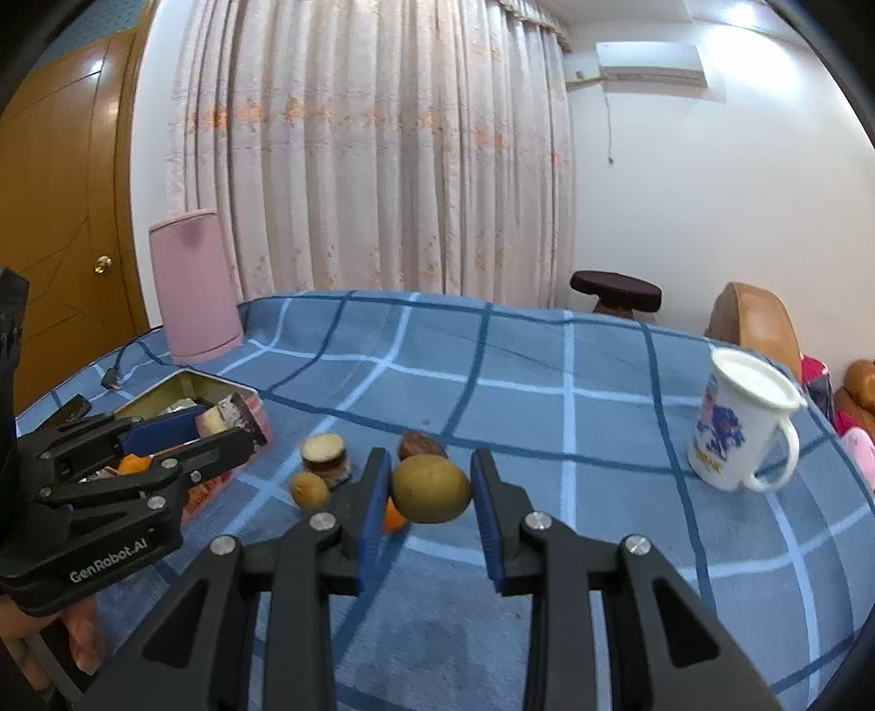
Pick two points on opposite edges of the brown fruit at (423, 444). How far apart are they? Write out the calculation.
Physical size ≈ 3.0 cm
Endpoints: (398, 446), (439, 443)
Size in the image = √((439 − 398)² + (446 − 443)²) = 41 px
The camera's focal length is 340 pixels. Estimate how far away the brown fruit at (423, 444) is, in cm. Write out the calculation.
Depth = focal length × physical size ÷ size in the image = 340 × 3.0 ÷ 41 = 24.9 cm
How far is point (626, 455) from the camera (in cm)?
24.1
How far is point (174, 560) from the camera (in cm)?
14.9
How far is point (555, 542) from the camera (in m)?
0.067
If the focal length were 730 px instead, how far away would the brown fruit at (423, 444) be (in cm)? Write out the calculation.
Depth = focal length × physical size ÷ size in the image = 730 × 3.0 ÷ 41 = 53.4 cm
